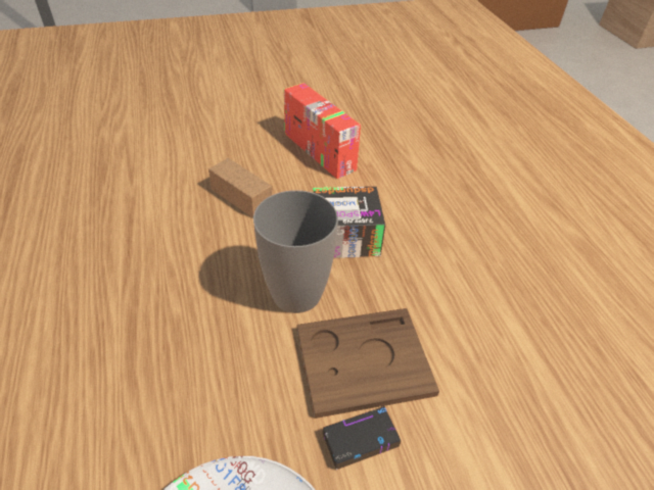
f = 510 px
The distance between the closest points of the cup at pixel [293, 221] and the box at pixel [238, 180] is 9.0 centimeters.
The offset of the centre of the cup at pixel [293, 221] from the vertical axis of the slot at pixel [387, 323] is 9.5 centimeters.
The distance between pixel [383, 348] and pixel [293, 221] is 14.5 centimeters.
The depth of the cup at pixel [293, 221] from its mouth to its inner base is 10.1 centimeters.
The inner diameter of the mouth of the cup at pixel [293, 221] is 7.0 centimeters.
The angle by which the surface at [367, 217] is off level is 0°.
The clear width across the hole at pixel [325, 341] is 2.5 centimeters.
